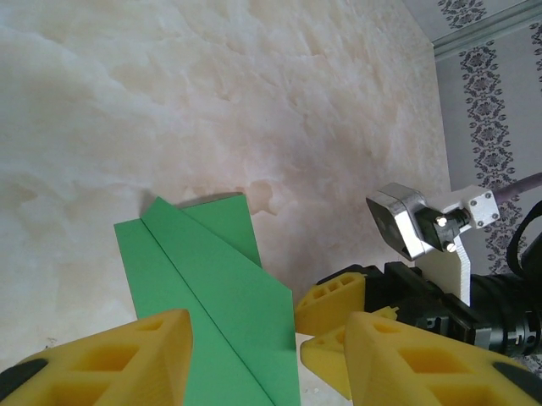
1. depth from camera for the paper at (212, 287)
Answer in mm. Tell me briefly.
Maybe 199 millimeters.
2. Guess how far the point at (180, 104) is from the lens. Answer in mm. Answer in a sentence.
The camera is 213 millimeters from the point at (180, 104).
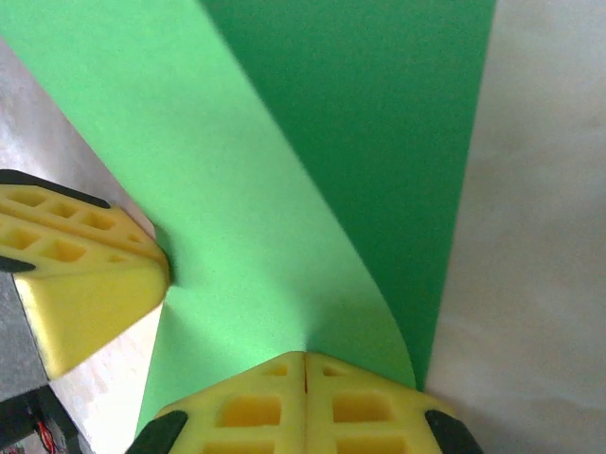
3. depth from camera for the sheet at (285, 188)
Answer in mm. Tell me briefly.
Maybe 81 millimeters.
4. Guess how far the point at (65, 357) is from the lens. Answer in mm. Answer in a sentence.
The camera is 105 millimeters from the point at (65, 357).
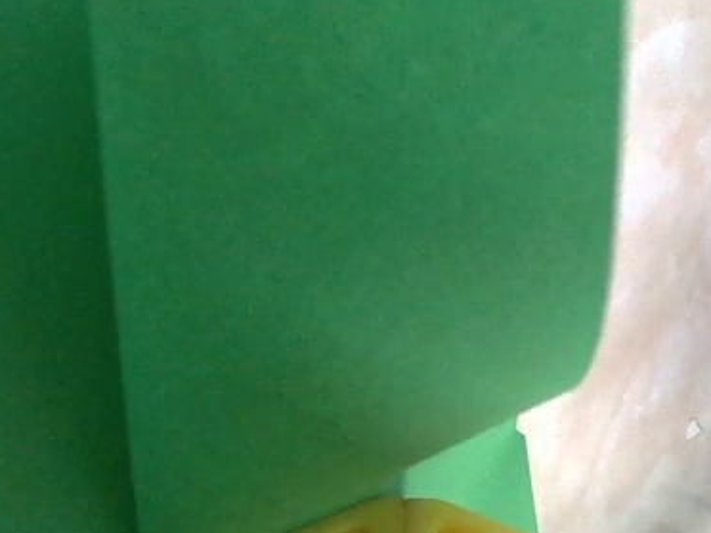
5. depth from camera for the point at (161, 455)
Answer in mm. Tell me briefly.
Maybe 64 millimeters.
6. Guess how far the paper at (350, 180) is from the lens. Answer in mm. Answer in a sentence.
The camera is 69 millimeters from the paper at (350, 180).
